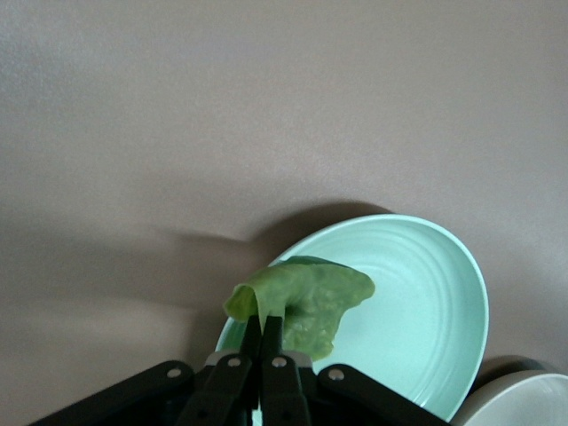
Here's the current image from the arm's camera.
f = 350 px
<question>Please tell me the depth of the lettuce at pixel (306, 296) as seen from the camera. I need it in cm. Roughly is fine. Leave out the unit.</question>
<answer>17</answer>
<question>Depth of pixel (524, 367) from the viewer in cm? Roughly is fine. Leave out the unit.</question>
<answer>30</answer>
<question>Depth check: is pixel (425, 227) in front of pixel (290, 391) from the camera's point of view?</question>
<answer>no</answer>
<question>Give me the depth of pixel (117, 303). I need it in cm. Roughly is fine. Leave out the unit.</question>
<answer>18</answer>
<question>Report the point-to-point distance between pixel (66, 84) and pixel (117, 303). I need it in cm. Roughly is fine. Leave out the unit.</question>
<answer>11</answer>
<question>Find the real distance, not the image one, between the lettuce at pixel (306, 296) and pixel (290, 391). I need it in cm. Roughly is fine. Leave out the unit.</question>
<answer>8</answer>
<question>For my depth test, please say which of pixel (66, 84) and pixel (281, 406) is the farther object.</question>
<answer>pixel (66, 84)</answer>
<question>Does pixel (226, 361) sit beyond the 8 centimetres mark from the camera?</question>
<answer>yes</answer>
